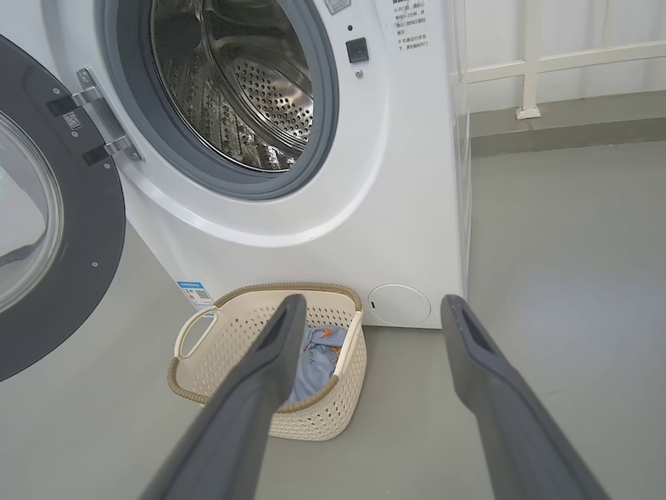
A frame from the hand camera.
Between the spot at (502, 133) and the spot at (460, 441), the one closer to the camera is the spot at (460, 441).
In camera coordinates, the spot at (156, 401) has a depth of 655 mm.
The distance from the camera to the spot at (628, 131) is 863 mm.
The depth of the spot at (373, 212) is 460 mm.
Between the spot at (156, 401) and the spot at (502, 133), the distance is 1097 mm.
